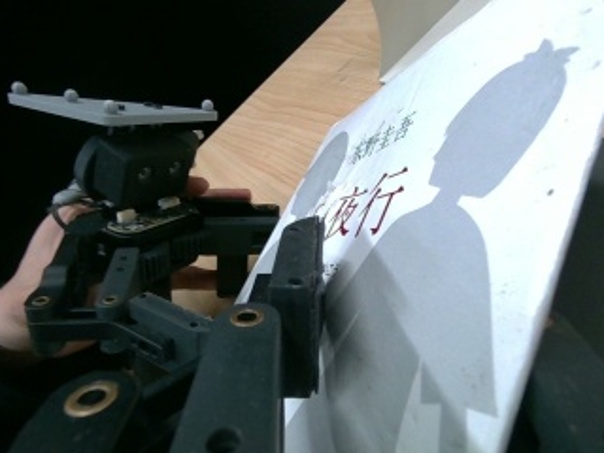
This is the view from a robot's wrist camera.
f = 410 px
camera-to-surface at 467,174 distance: 8.2cm
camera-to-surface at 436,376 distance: 6.6cm
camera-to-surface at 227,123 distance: 51.5cm
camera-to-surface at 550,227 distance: 5.8cm
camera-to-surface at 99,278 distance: 19.6cm
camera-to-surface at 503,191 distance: 7.1cm
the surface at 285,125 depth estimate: 39.9cm
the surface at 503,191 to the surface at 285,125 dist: 34.5cm
